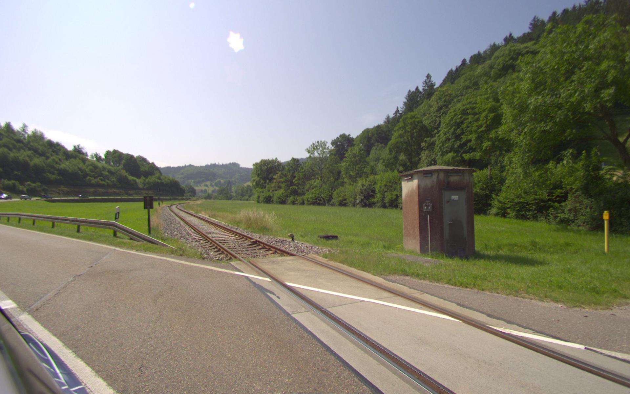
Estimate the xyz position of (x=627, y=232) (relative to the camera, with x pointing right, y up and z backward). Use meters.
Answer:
(17.12, -1.90, -17.65)

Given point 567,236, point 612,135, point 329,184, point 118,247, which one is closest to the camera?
point 118,247

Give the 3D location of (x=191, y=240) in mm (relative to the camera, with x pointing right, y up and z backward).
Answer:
(-4879, -1788, -13463)

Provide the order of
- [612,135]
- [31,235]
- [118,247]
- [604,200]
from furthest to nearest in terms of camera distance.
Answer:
[604,200] → [612,135] → [31,235] → [118,247]

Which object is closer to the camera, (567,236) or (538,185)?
(567,236)

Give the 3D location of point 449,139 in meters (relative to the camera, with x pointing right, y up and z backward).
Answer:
(33.95, 13.29, -79.55)

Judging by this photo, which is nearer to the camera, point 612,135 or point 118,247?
point 118,247

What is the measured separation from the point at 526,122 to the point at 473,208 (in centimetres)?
1383

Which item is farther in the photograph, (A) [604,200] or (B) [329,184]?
(B) [329,184]

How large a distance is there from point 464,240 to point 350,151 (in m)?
65.8

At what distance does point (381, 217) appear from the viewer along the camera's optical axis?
2940cm

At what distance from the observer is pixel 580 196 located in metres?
21.6

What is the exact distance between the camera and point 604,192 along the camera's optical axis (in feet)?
66.1

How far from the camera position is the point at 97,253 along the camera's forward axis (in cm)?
913

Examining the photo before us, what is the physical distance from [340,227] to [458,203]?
1480cm

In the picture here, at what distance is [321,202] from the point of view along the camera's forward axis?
77.0 m

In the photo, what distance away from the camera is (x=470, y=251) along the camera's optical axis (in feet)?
29.2

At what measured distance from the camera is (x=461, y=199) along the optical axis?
8.94m

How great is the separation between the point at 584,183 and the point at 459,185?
19056 mm

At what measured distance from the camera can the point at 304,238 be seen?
16.3 metres

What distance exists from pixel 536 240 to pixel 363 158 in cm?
5911

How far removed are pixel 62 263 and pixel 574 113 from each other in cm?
2404

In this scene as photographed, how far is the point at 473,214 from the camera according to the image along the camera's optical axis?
903cm
